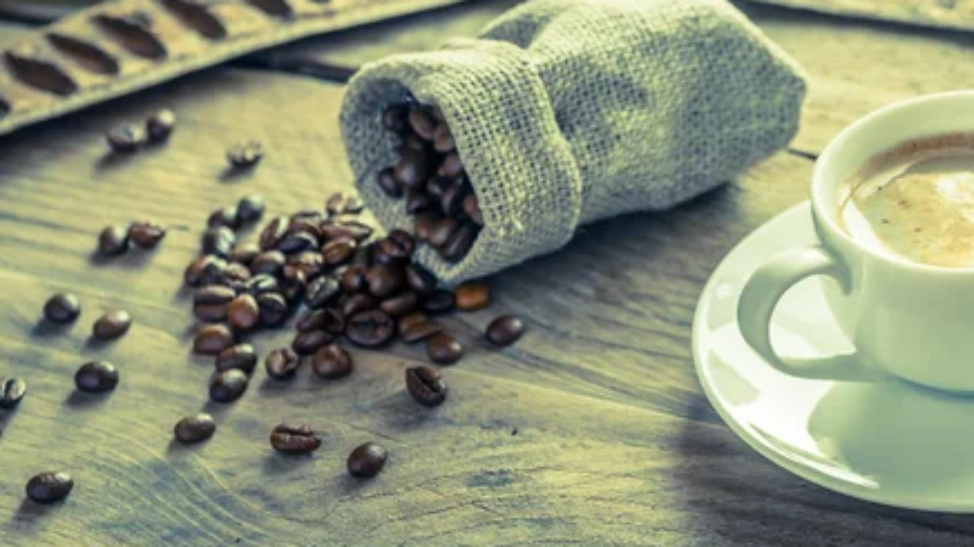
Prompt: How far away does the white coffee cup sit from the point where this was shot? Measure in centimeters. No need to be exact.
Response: 50cm.

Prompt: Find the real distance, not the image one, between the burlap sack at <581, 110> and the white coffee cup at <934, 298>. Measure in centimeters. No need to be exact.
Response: 13cm.

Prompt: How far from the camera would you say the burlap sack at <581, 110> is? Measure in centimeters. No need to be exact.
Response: 59cm.

